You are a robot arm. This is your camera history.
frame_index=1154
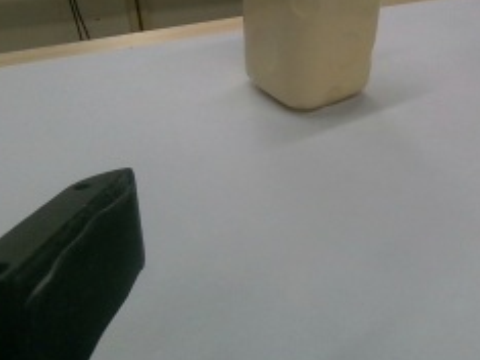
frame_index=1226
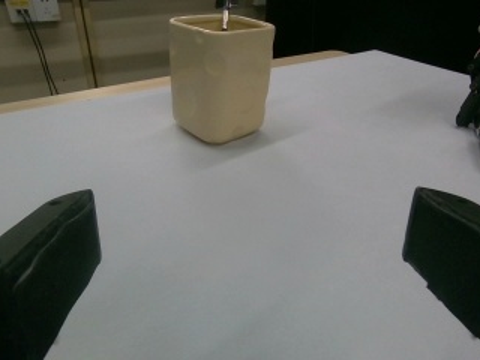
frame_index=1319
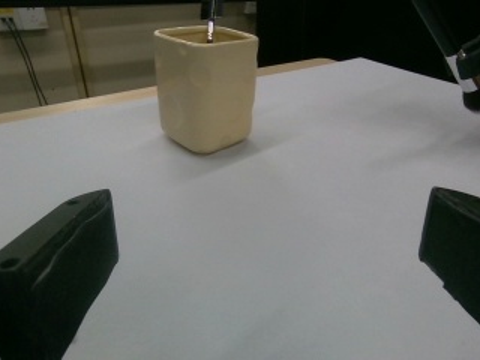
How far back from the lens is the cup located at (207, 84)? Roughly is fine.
About 11 in

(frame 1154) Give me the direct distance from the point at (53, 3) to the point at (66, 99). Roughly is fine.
About 45 in

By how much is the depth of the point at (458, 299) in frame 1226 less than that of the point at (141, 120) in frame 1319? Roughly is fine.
13 in

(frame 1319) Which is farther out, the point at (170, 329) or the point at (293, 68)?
The point at (293, 68)

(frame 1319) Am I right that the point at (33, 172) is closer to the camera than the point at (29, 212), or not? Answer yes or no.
No

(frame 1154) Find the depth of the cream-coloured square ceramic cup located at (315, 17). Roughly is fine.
About 11 in

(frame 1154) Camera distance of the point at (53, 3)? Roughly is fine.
About 53 in

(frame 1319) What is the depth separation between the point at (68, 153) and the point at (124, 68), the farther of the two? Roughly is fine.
About 46 in

